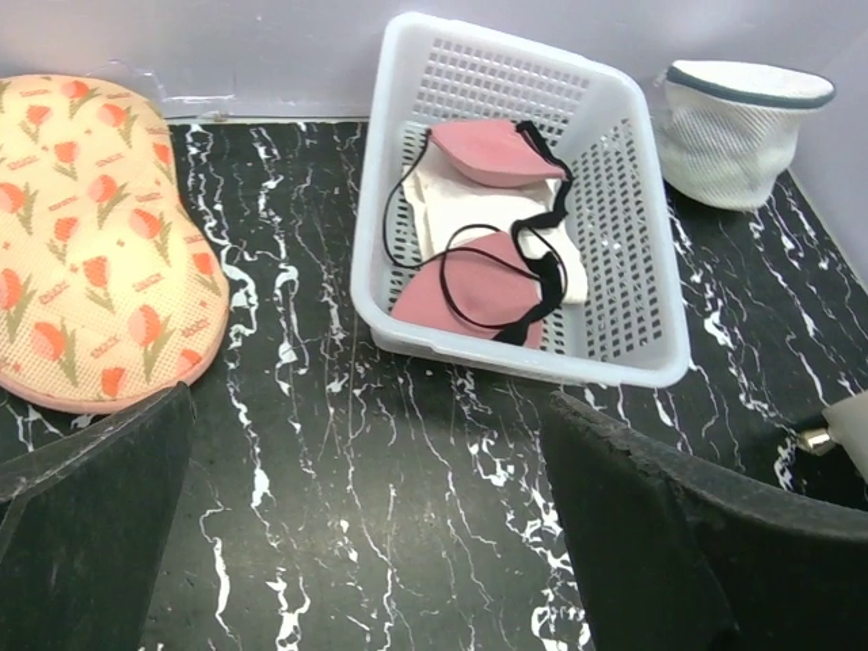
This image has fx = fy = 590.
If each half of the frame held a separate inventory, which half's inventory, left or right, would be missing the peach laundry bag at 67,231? right
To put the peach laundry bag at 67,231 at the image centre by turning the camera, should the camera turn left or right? left
